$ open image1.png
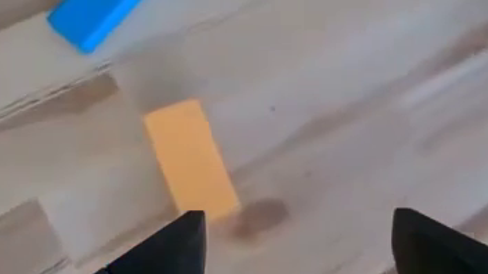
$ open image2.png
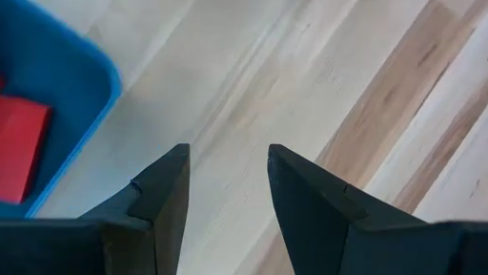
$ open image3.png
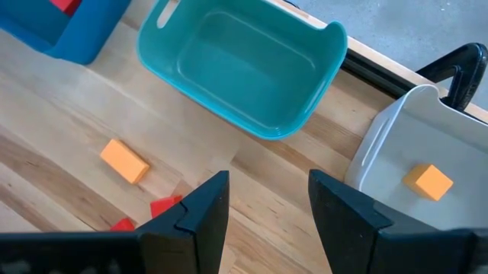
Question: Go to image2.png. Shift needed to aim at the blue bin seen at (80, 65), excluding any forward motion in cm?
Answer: 9.2 cm to the left, then 1.2 cm up

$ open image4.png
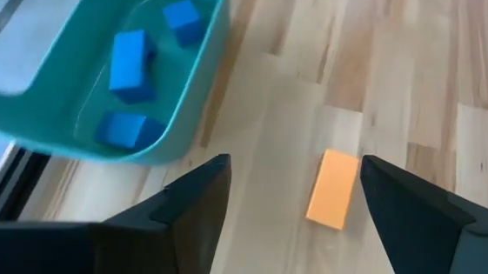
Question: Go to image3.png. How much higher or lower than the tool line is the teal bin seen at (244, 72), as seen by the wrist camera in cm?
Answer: 2.1 cm up

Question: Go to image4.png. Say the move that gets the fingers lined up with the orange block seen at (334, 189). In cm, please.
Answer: 3.7 cm to the right, then 7.5 cm down

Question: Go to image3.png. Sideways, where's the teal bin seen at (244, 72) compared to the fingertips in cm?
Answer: 1.7 cm to the left

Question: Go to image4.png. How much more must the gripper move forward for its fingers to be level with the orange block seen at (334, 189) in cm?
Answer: 9.9 cm

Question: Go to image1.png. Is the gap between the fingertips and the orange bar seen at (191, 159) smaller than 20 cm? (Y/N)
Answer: Y

